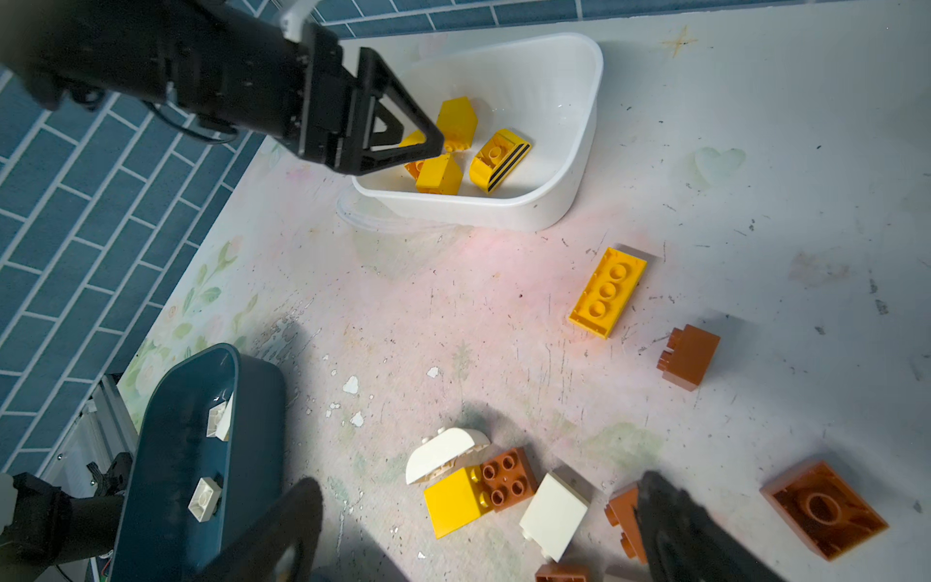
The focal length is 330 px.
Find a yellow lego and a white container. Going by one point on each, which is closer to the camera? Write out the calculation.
Yellow lego: at (612, 283), depth ≈ 25.9 cm
White container: at (528, 83), depth ≈ 33.6 cm
Compare the depths: 25.9 < 33.6
Answer: yellow lego
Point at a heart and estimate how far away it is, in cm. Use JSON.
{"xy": [715, 164], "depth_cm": 26.5}
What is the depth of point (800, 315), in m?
0.21
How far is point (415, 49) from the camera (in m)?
0.51
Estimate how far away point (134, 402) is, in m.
0.53
